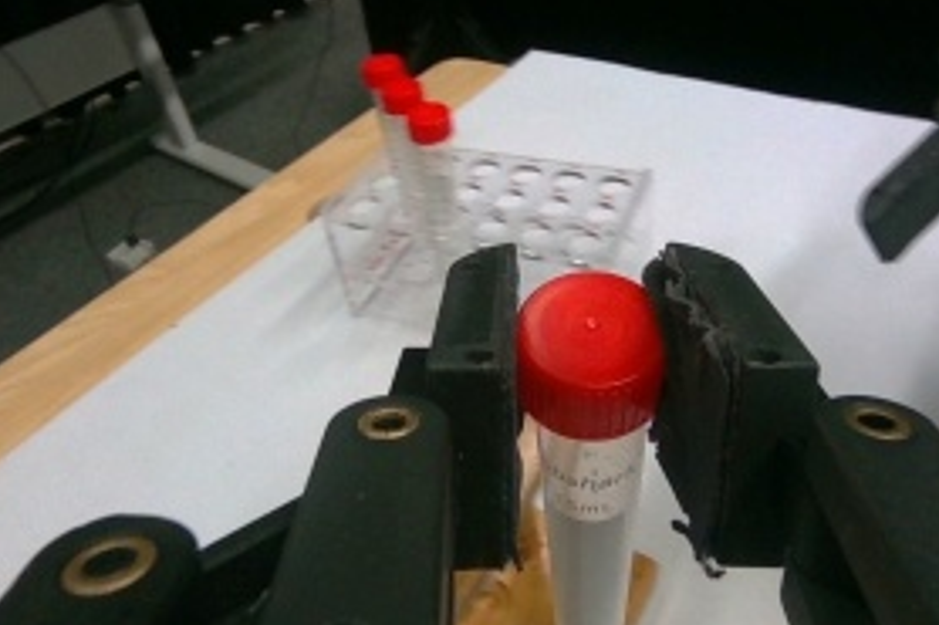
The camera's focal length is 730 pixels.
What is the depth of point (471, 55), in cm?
155.3
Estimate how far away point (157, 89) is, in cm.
168.2
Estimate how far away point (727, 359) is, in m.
0.076
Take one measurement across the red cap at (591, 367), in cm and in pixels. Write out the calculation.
Physical size ~ 2.3 cm
Edge pixels: (591, 271), (591, 437)
Size in the image = 437 - 271 = 166 px
